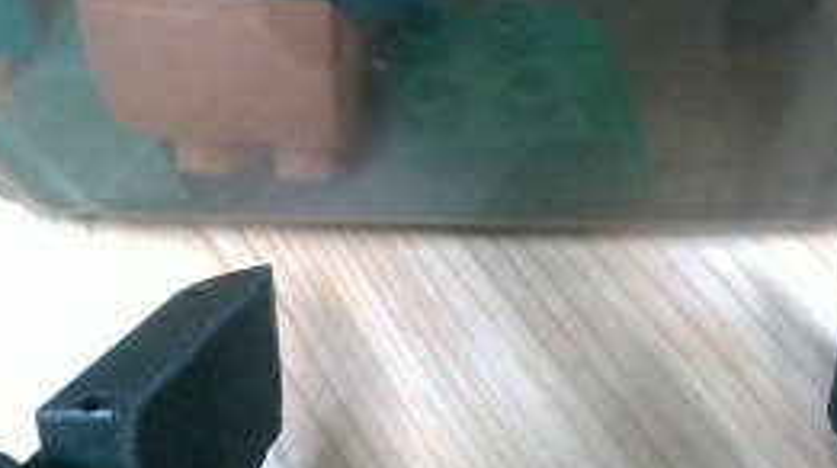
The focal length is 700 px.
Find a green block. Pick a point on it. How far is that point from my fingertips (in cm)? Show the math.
Where the fingertips would meet: at (541, 315), depth ≈ 11.2 cm
Green block: at (514, 123), depth ≈ 10.2 cm
Ahead = object depth - fingertip depth = 10.2 - 11.2 = -1.0 cm
Right of the fingertips ≈ -0.5 cm
Down from the fingertips ≈ -2.9 cm
Distance = √(ahead² + right² + down²) = √((-1.0)² + (-0.5)² + (-2.9)²) = 3.1 cm
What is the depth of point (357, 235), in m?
0.129
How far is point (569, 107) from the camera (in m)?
0.098
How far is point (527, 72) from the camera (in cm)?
9.2
